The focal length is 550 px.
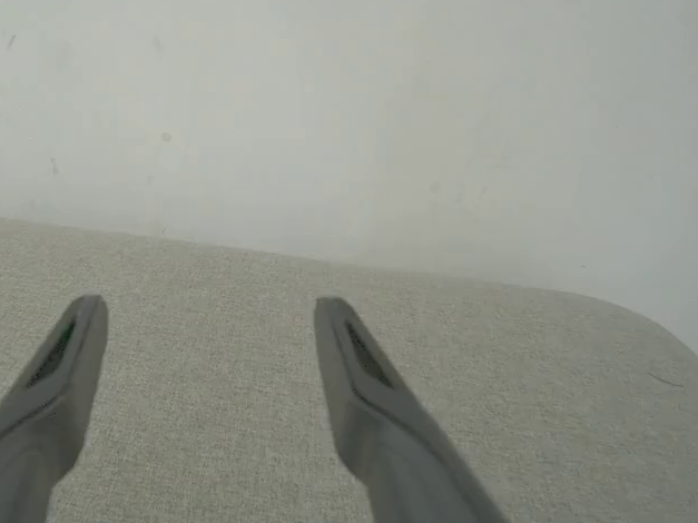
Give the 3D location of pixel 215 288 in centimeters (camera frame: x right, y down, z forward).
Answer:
(-9.4, 2.0, 38.0)

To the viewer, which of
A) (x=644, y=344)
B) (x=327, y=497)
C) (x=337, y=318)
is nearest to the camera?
(x=337, y=318)

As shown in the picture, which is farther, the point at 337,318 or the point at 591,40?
the point at 591,40

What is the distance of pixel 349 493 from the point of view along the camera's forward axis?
0.858ft

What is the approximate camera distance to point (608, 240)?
60.8cm

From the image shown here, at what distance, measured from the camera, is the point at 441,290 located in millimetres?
453

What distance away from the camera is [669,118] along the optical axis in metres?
0.54

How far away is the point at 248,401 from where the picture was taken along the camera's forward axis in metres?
0.29

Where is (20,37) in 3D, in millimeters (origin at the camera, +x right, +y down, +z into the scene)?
(-303, -212, 452)

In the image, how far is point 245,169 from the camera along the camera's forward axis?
1.778ft

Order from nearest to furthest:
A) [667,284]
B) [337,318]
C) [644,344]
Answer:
[337,318] → [644,344] → [667,284]

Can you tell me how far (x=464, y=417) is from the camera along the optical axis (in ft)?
1.07

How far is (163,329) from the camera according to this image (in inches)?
12.75

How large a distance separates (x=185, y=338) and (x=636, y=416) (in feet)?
0.88

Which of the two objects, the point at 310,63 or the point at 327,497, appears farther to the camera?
the point at 310,63

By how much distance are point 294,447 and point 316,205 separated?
0.33m

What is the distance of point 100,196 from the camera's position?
0.55 m

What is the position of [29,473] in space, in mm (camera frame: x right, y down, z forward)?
(-40, 28, 64)

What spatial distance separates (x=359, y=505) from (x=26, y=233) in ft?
1.09

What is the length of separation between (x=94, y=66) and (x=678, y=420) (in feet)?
1.71

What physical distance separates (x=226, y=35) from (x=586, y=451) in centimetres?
40.1

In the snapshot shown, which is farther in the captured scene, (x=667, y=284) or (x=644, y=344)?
(x=667, y=284)

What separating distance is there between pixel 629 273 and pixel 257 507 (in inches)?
20.04
